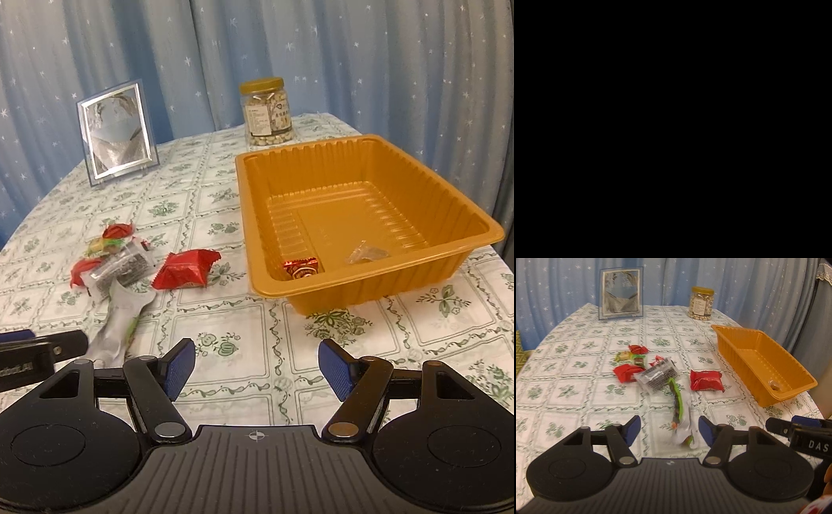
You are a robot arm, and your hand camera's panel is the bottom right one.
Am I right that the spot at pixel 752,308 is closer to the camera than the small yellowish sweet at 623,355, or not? No
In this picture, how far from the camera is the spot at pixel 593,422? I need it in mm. 201mm
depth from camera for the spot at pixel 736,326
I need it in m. 0.571m
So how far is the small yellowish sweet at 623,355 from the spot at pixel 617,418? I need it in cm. 15.8cm
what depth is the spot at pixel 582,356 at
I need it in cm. 32.1cm
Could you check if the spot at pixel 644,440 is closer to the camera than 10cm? No
